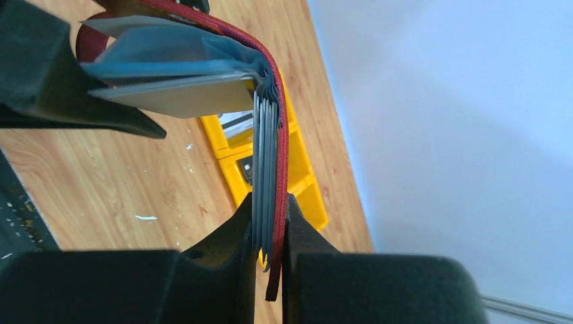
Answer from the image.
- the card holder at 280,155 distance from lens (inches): 4
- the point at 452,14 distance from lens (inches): 24
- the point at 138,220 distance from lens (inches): 18
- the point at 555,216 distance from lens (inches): 25
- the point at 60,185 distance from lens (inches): 15
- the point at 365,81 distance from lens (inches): 30
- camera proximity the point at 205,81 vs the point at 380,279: point at 380,279
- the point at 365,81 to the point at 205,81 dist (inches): 29
